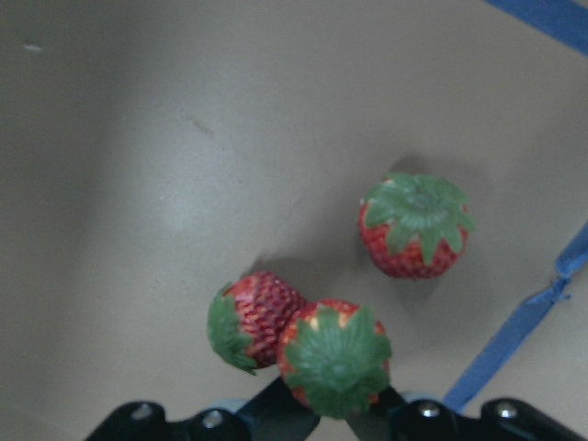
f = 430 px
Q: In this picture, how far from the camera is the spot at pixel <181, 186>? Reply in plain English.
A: The camera sees the spot at pixel <181, 186> at a depth of 5.7 in.
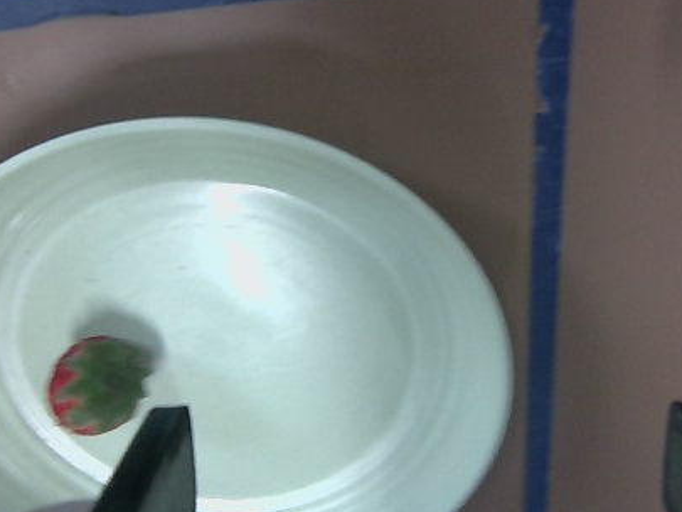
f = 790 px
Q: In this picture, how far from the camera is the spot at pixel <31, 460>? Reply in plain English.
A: The camera sees the spot at pixel <31, 460> at a depth of 11.5 in.
